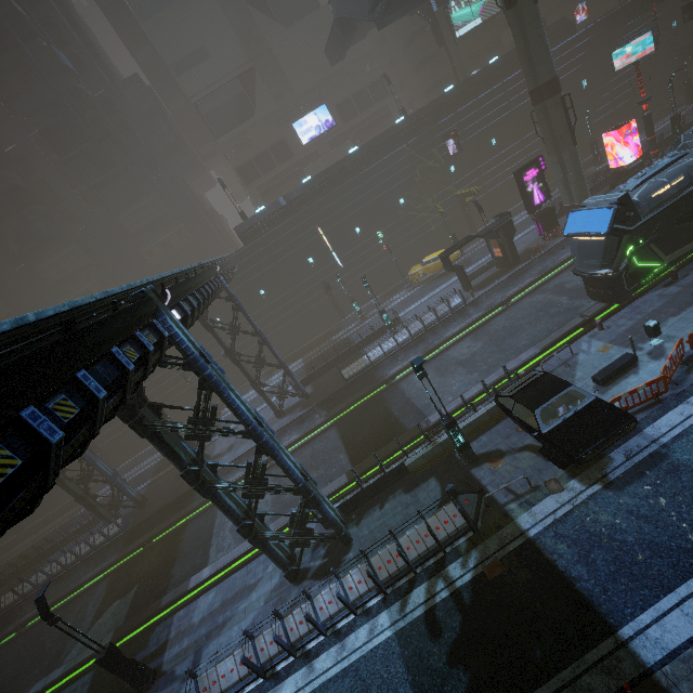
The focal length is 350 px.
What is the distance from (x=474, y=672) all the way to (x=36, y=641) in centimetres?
2804

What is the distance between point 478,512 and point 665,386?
775 cm

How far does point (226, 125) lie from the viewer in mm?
45062

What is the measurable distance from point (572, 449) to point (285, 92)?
5213 cm

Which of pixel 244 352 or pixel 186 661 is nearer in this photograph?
pixel 186 661

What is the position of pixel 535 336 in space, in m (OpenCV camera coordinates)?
(11.12, -0.61, 20.39)

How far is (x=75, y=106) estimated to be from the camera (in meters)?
38.2

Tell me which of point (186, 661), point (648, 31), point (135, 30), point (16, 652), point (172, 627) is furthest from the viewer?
point (135, 30)

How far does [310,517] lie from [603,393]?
47.1ft

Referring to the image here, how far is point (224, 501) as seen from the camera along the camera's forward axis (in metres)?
12.4

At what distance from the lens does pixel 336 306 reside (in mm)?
38500

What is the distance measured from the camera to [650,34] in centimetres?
2498

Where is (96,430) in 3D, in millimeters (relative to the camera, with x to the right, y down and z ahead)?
(-4114, 1383, 5711)

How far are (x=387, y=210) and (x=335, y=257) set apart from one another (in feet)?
24.9

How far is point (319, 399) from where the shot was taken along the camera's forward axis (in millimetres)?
25969

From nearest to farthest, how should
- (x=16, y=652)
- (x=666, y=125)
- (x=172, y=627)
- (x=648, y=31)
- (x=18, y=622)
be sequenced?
(x=172, y=627), (x=16, y=652), (x=18, y=622), (x=648, y=31), (x=666, y=125)

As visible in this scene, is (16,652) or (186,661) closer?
(186,661)

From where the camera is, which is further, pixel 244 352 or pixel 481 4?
pixel 481 4

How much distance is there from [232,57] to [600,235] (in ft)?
158

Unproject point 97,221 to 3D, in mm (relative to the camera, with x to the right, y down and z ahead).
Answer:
(-31803, -16005, 44344)

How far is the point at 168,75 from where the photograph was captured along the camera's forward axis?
145 feet

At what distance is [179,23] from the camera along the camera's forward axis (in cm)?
4072

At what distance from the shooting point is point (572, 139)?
24.9 meters
